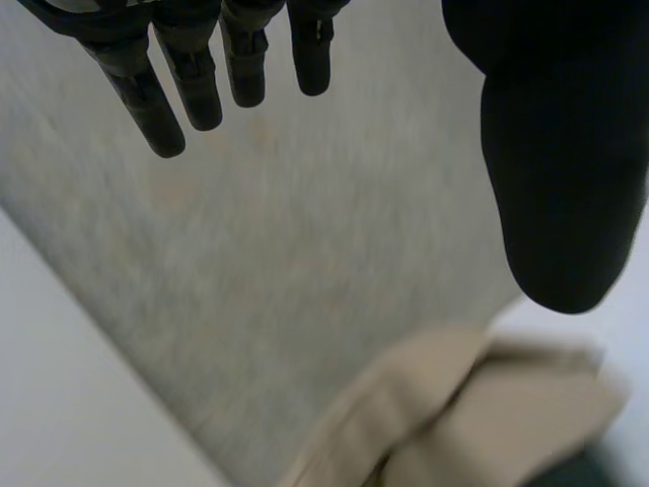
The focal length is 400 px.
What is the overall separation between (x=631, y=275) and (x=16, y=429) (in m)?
0.68

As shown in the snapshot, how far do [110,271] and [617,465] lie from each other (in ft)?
1.83

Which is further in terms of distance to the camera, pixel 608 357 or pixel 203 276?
pixel 203 276

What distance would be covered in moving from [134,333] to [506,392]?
451 mm

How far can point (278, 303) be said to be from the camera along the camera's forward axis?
0.54 m

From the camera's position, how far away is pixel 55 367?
42.6cm

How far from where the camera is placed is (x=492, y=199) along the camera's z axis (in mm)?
574

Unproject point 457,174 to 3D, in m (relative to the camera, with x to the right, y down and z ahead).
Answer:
(0.188, -0.104, 0.565)

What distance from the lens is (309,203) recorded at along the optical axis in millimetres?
541

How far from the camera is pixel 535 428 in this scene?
0.806 ft

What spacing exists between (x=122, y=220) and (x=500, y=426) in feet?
1.58

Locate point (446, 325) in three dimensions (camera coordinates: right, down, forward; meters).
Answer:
(0.174, 0.112, 0.571)

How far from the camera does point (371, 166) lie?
1.801 feet

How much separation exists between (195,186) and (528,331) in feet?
1.54

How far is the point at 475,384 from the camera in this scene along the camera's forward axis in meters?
0.29

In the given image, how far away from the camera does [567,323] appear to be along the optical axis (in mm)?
470

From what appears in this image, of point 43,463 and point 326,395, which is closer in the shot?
point 43,463

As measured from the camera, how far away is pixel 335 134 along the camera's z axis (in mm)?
541

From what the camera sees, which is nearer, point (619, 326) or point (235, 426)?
point (619, 326)

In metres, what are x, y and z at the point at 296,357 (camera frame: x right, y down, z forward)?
(-0.040, 0.153, 0.549)

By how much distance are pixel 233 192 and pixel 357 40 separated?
26.7 cm
